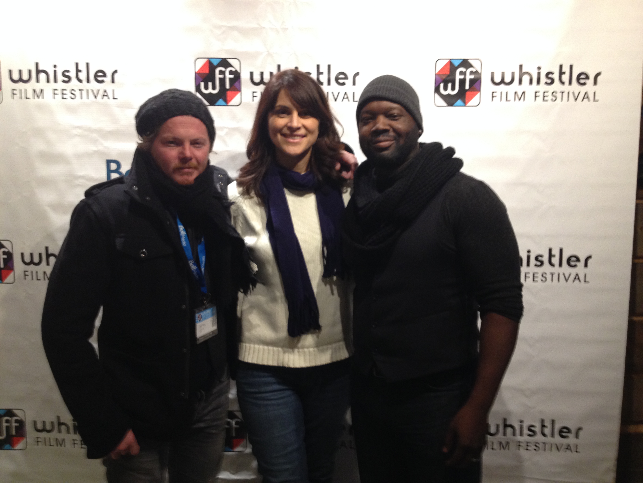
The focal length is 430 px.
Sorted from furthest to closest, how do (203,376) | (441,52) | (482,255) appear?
(441,52) → (203,376) → (482,255)

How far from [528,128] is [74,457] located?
264 centimetres

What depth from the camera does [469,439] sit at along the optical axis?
116 centimetres

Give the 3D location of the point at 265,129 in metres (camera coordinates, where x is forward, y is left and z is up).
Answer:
(1.50, 0.20, 0.39)

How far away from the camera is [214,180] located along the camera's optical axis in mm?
1390

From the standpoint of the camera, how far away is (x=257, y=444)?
57.3 inches

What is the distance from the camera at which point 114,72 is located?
190 cm

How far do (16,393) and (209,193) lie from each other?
63.7 inches

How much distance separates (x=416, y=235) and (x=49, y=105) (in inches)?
69.3

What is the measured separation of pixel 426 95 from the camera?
187cm

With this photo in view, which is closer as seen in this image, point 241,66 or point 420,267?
point 420,267

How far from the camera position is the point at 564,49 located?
1.83m

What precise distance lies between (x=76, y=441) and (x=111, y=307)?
1284 millimetres

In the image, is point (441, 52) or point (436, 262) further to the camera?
point (441, 52)

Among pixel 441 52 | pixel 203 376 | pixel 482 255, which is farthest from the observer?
pixel 441 52

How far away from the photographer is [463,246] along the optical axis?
1142 millimetres

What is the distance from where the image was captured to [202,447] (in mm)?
1431

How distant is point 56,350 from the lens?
3.94 feet

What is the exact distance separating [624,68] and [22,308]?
2897 mm

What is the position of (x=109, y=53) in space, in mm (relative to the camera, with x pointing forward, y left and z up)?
(1888, 930, 821)

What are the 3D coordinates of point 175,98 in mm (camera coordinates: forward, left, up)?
(1247, 421, 412)

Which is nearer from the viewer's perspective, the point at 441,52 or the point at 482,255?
the point at 482,255

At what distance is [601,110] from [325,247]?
139 cm
